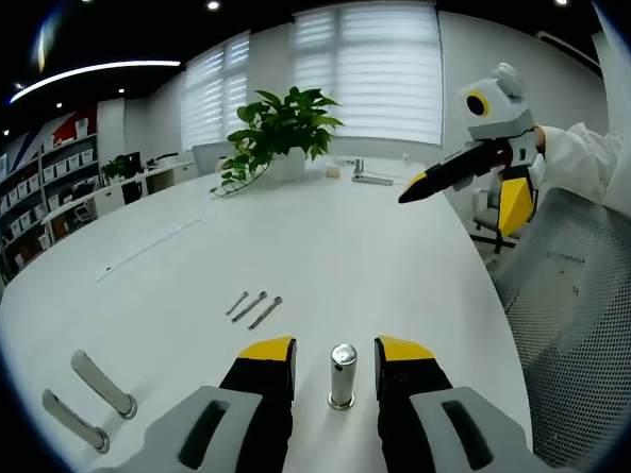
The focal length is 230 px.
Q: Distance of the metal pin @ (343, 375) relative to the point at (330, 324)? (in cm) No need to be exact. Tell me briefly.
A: The straight-line distance between the point at (330, 324) and the metal pin @ (343, 375) is 10 centimeters.
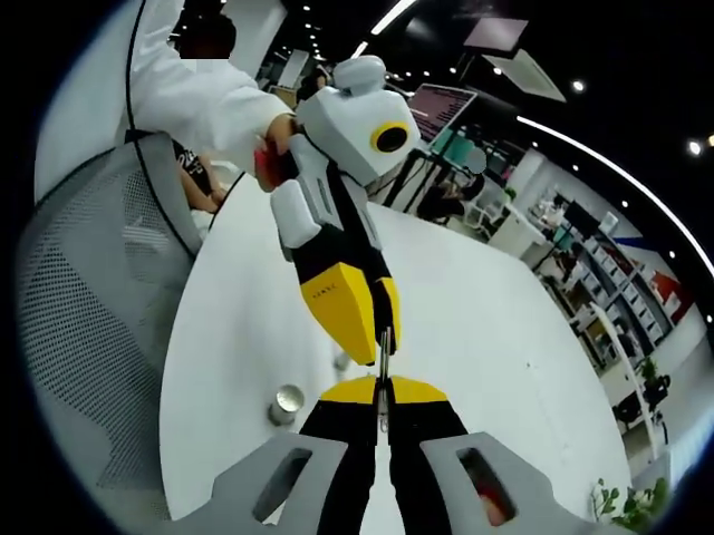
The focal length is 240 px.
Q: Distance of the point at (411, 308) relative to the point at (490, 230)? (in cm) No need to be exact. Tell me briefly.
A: The straight-line distance between the point at (490, 230) and the point at (411, 308) is 355 centimeters.
